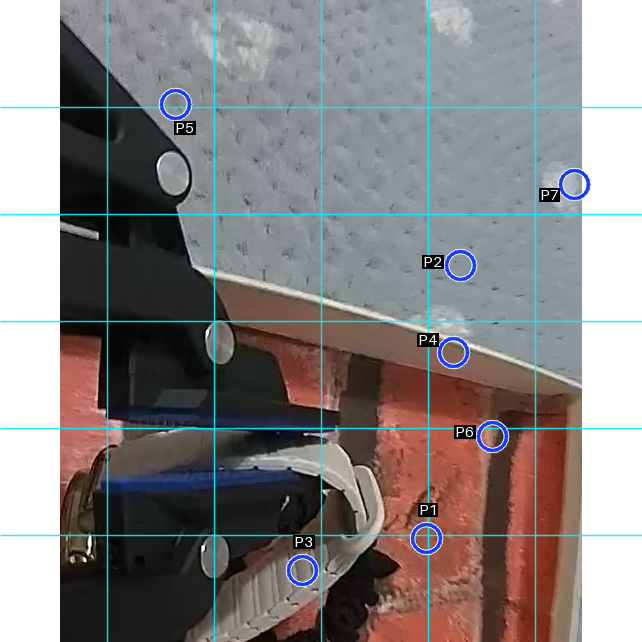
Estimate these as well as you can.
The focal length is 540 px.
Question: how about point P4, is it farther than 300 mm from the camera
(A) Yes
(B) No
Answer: B

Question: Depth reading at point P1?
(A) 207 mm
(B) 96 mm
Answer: A

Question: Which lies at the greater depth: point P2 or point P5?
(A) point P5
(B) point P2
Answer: B

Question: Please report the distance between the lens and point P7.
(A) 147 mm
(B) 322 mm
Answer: B

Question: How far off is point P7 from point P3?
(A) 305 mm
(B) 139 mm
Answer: A

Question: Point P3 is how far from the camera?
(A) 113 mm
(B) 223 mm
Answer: A

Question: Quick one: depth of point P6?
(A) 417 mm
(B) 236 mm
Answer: B

